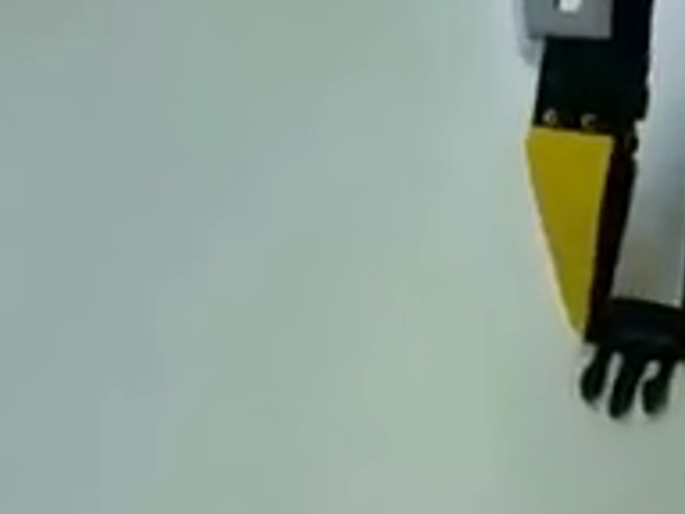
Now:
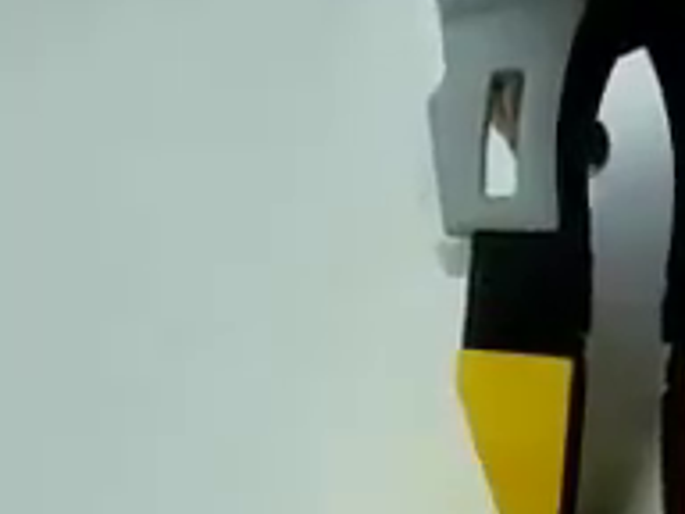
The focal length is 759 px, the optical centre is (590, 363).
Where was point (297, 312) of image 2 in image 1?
[364, 234]
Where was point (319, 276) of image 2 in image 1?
[385, 202]
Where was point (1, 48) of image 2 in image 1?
[61, 8]
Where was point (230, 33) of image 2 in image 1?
out of view
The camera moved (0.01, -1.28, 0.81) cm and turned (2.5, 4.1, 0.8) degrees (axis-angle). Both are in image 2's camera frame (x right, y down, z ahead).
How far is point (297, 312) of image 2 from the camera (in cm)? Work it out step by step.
Match in image 1: (364, 234)
Lens distortion: too large to triangulate
Depth by eye ≈ 19.4 cm
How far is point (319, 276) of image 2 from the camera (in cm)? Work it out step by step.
Match in image 1: (385, 202)
Lens distortion: too large to triangulate
Depth by eye ≈ 20.5 cm
